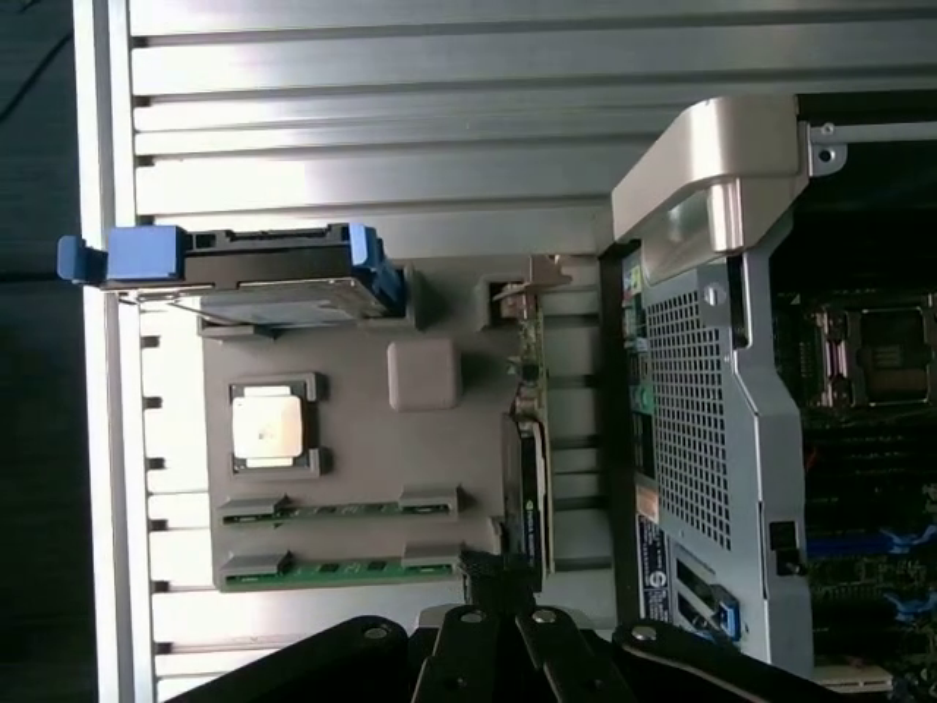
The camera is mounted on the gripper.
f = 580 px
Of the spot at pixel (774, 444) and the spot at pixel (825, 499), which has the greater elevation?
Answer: The spot at pixel (774, 444)
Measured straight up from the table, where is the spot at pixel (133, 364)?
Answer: 0.0 centimeters
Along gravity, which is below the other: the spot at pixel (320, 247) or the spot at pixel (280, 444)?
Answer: The spot at pixel (280, 444)
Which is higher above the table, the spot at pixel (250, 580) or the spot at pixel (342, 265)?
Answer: The spot at pixel (342, 265)
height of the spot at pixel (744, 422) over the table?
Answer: 14.7 centimeters
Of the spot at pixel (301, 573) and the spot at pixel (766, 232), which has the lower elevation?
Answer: The spot at pixel (301, 573)
